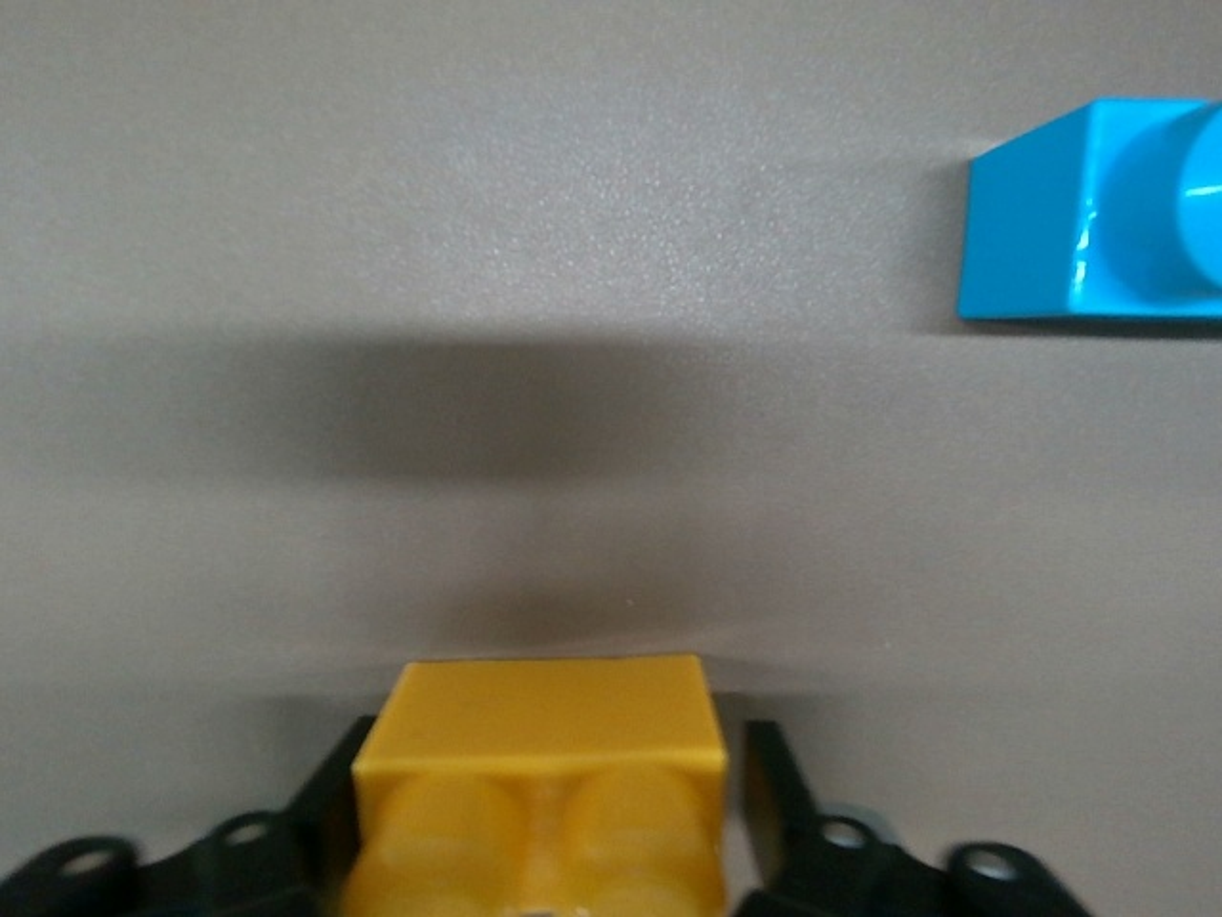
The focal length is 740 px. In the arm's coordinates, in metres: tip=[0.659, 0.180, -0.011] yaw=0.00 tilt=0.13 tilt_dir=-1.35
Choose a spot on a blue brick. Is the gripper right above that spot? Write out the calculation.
Blue brick: at (1096, 213)
Going straight down, the gripper lands at: (570, 746)
Error right in the picture ≈ 0.081 m
Error up in the picture ≈ 0.108 m
Picture right, in the arm's axes = (cos(yaw), sin(yaw)) = (cos(0.00), sin(0.00)) = (1.000, 0.000)
Picture up, in the arm's axes = (-sin(yaw), cos(yaw)) = (0.000, 1.000)
Move = error right · picture right + error up · picture up = 0.081 · (1.000, 0.000) + 0.108 · (0.000, 1.000) = (0.081, 0.108) m
Goal = tip + move = (0.659, 0.180) + (0.081, 0.108) = (0.740, 0.288) m
Distance to move = √(0.081² + 0.108²) = 0.135 m
Lined up (within 0.02 m)? 0.135 ≥ 0.02, so no
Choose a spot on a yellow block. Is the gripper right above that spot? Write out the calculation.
Yellow block: at (543, 791)
Going straight down, the gripper lands at: (570, 746)
Error right in the picture ≈ -0.003 m
Error up in the picture ≈ 0.018 m (as if seen from straight overhead; perspective puts the point's pixel below the landing spot)
Picture right, in the arm's axes = (cos(yaw), sin(yaw)) = (cos(0.00), sin(0.00)) = (1.000, 0.000)
Picture up, in the arm's axes = (-sin(yaw), cos(yaw)) = (0.000, 1.000)
Move = error right · picture right + error up · picture up = -0.003 · (1.000, 0.000) + 0.018 · (0.000, 1.000) = (-0.003, 0.018) m
Goal = tip + move = (0.659, 0.180) + (-0.003, 0.018) = (0.656, 0.198) m
Distance to move = √((-0.003)² + 0.018²) = 0.018 m
Lined up (within 0.02 m)? 0.018 < 0.02, so yes
